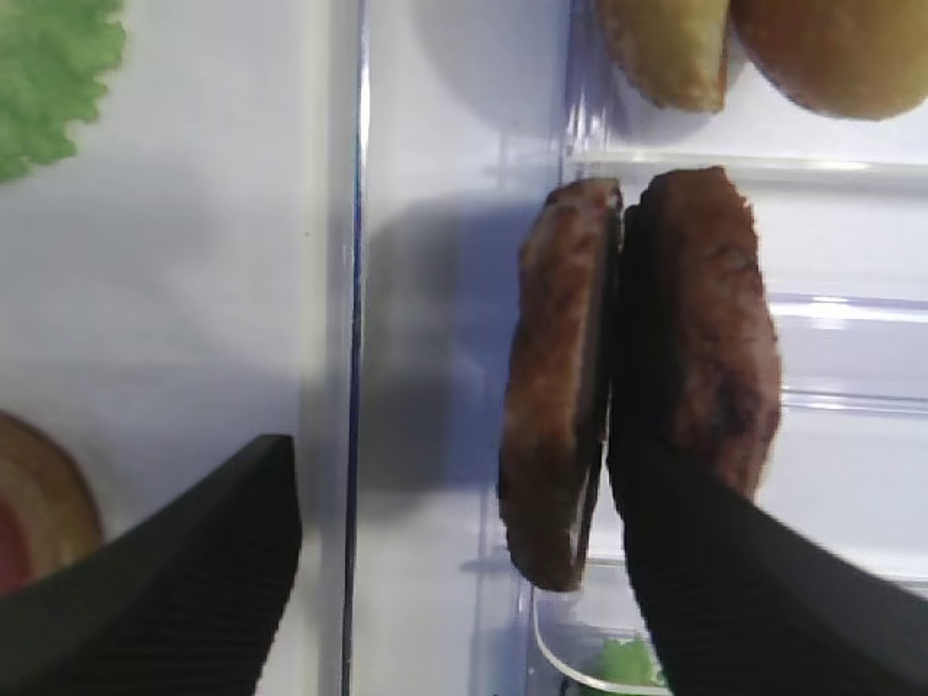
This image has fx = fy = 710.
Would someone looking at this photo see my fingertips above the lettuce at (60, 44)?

no

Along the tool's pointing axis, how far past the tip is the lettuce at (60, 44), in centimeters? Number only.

10.7

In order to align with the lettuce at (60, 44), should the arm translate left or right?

left

